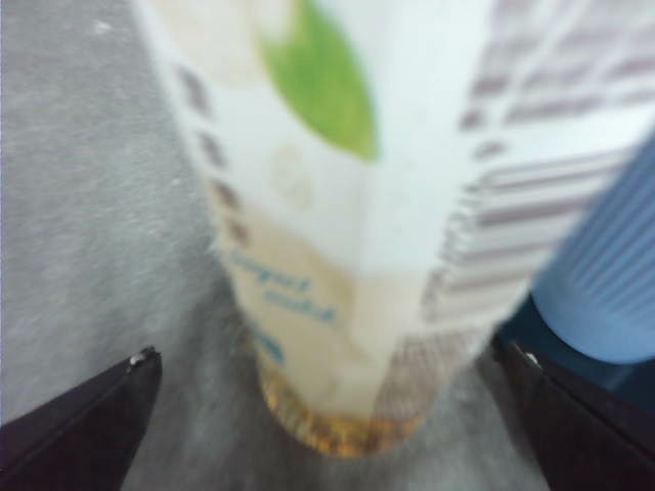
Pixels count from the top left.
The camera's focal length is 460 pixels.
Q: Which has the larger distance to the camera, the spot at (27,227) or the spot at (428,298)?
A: Ranking the spot at (27,227) and the spot at (428,298) by depth, the farther comes out as the spot at (27,227).
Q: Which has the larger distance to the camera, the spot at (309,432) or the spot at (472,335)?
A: Ranking the spot at (309,432) and the spot at (472,335) by depth, the farther comes out as the spot at (309,432).
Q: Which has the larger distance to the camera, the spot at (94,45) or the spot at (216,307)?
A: Ranking the spot at (94,45) and the spot at (216,307) by depth, the farther comes out as the spot at (94,45).
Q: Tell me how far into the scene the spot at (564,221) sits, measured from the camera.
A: The camera is separated from the spot at (564,221) by 2.8 inches.
